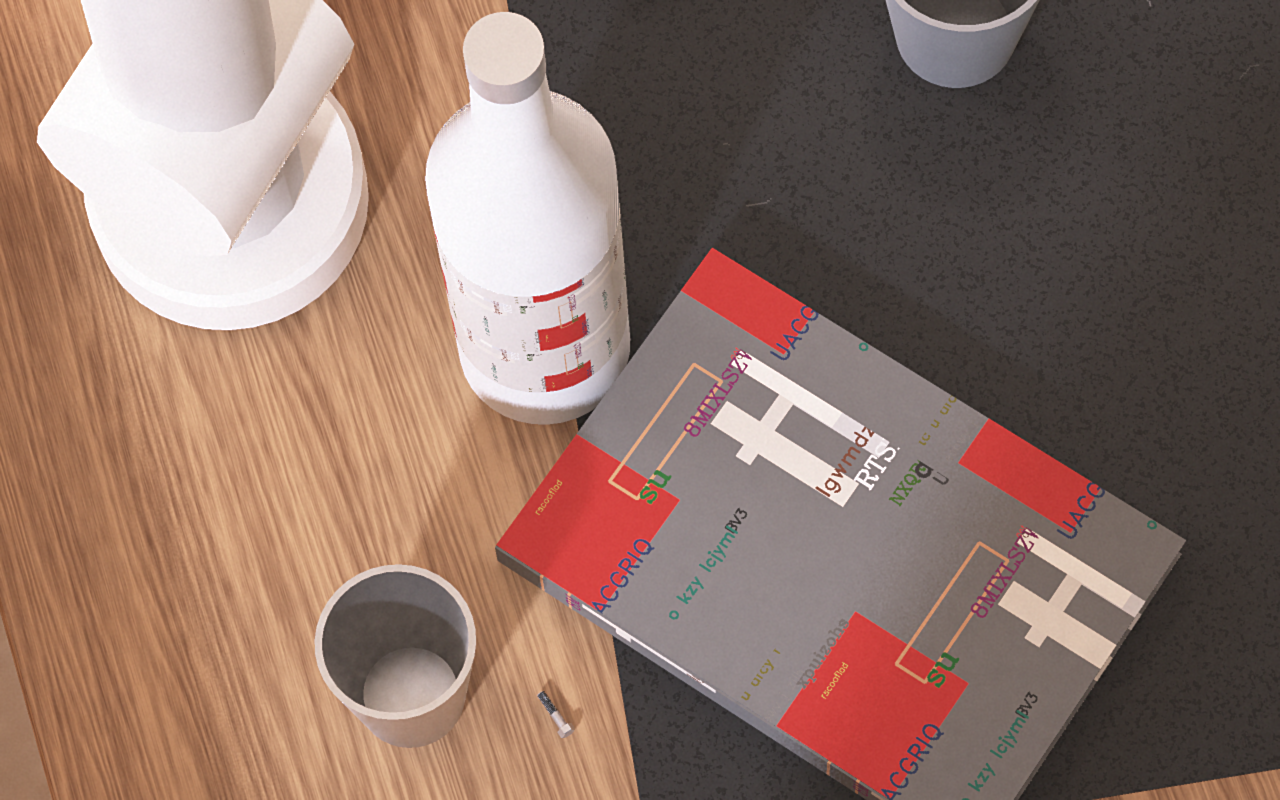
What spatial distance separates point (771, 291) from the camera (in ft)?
5.606

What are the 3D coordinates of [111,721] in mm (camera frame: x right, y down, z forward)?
(-226, 138, 1669)

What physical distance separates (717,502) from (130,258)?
10.99 inches

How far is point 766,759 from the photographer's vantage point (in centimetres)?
165.5

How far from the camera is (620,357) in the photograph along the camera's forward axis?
169.5 cm

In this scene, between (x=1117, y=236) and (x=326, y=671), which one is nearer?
(x=326, y=671)

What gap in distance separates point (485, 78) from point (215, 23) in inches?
5.07

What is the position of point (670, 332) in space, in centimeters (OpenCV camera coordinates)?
(1.3, -3.0, 170.3)

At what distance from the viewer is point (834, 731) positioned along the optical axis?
1.638 m

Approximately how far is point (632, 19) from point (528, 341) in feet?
0.736

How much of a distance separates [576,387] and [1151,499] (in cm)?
25.4

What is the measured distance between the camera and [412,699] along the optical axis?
166.5cm

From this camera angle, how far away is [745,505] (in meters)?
1.674

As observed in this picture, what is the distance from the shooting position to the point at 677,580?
5.457 feet

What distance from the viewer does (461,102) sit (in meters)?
1.767

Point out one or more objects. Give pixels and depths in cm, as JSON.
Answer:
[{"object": "bottle", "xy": [529, 234], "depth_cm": 152.6}, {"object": "bolt", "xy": [556, 716], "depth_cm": 165.9}]

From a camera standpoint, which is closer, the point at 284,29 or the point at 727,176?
the point at 284,29
